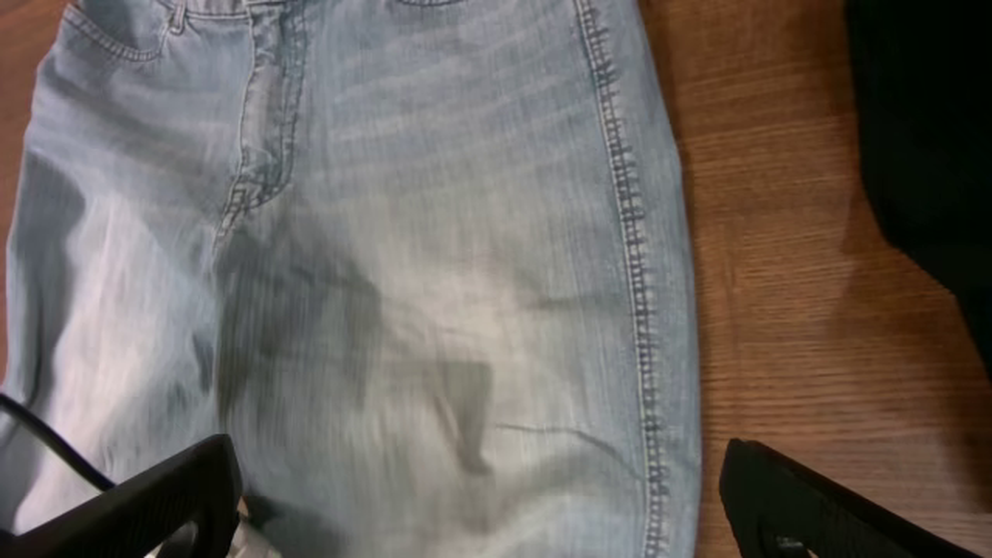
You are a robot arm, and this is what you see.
Determine whether the denim shorts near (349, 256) is within 10 centimeters of the end-effector fingertips. (yes/no)
no
Determine whether the black garment near (921, 41) is within 40 centimeters of the end-effector fingertips. (yes/no)
yes
